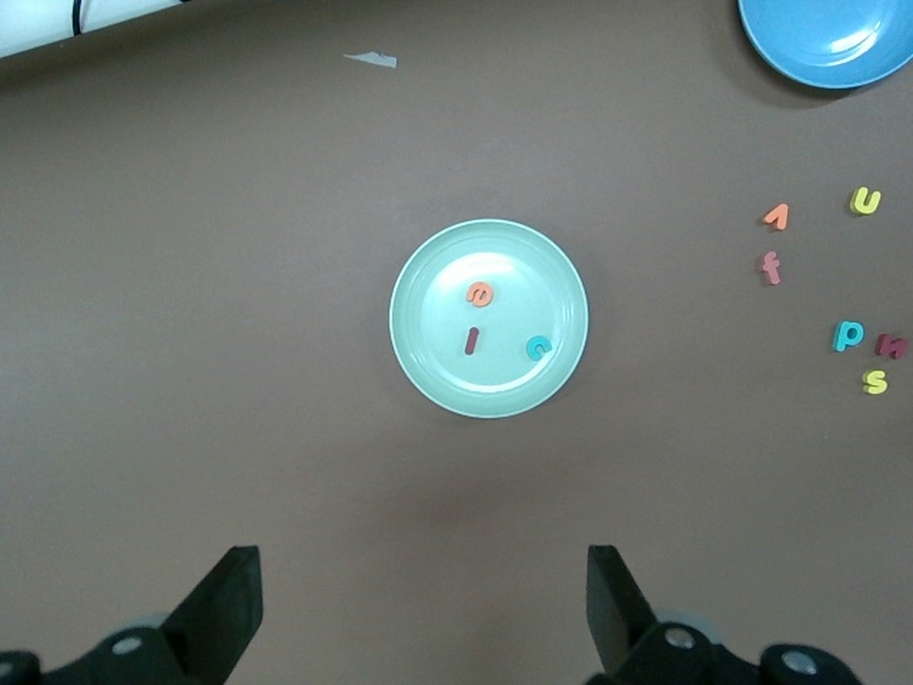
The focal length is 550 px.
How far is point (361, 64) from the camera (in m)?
0.55
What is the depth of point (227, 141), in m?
0.56
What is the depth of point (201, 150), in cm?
56.2
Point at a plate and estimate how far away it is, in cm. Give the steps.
Pixel: (490, 277)
Edges: (488, 219), (488, 417)
Size in pixels = 417 - 219 = 198 px
Actual size: about 19.8 cm
Distance from the camera = focal length * actual size / size in pixels = 550 * 19.8 / 198 = 55.0 cm
